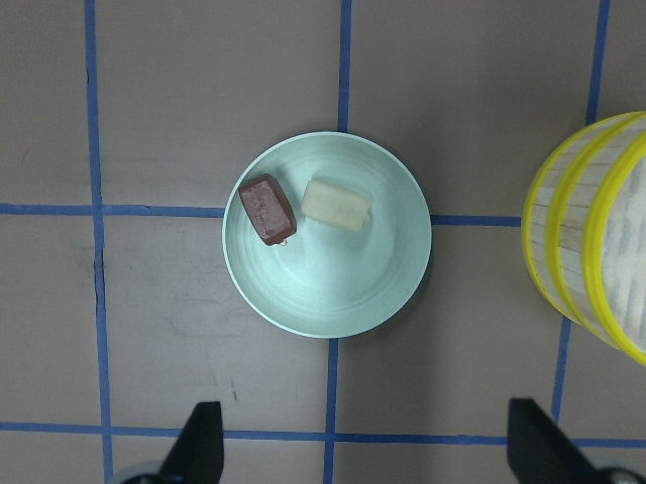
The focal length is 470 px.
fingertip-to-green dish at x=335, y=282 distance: 32 cm
